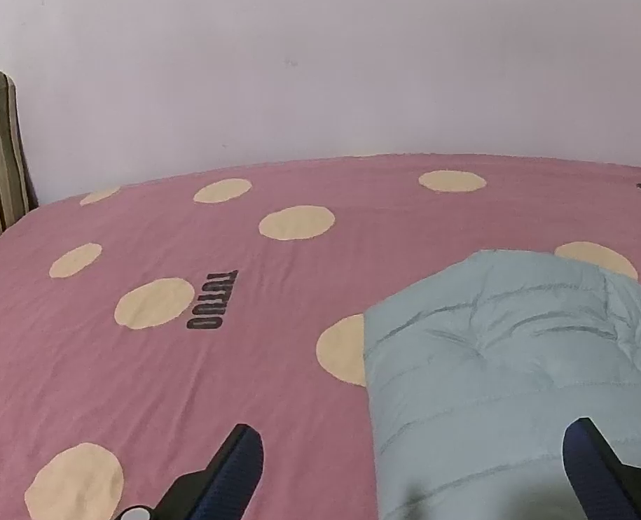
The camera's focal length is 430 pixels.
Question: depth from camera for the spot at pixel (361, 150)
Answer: 33 inches

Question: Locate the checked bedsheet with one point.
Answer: This photo doesn't show any checked bedsheet.

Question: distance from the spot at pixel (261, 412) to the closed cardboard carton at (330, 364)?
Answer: I'd need a view that shows the closed cardboard carton, and this one doesn't.

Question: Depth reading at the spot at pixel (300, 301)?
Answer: 18 inches

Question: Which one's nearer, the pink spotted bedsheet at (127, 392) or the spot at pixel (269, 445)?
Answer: the spot at pixel (269, 445)

